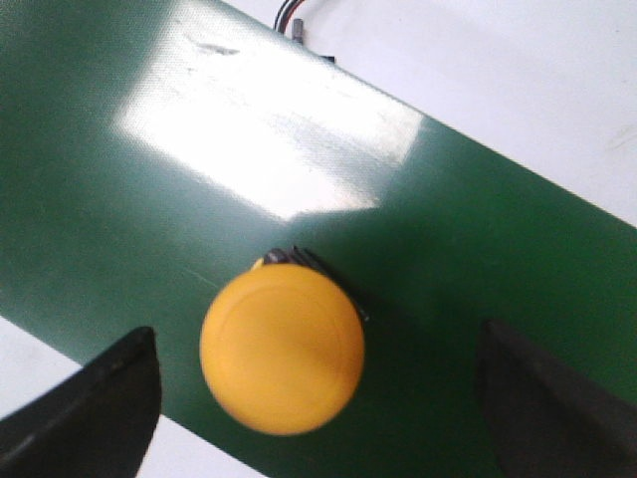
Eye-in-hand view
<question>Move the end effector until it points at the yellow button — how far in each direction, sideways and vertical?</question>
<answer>Left by 0.011 metres, up by 0.002 metres</answer>
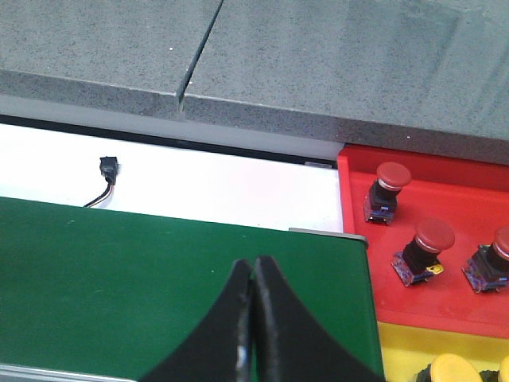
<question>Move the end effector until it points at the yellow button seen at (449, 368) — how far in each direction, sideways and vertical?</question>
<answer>Right by 0.144 metres, down by 0.163 metres</answer>
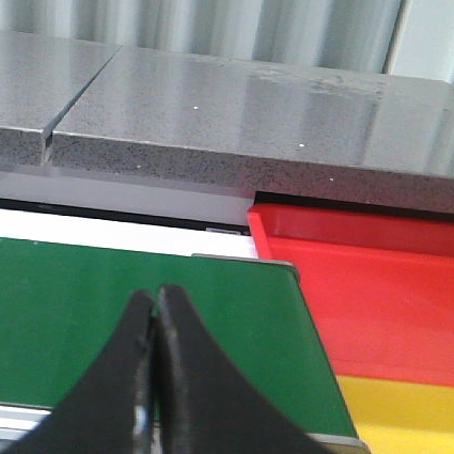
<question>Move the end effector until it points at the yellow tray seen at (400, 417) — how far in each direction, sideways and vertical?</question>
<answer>Right by 0.154 metres, down by 0.188 metres</answer>
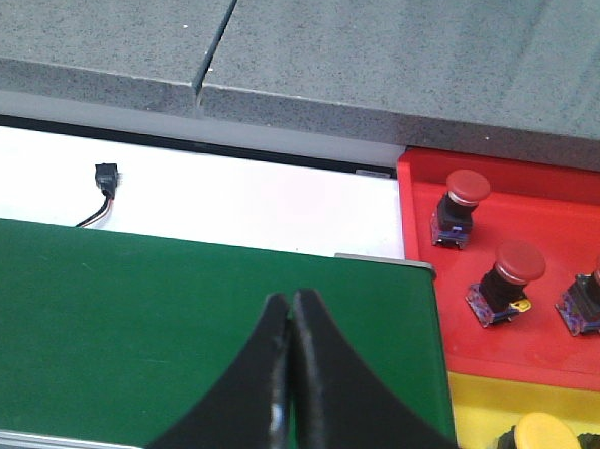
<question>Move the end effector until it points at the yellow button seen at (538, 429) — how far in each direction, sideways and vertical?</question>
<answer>Right by 0.143 metres, down by 0.162 metres</answer>
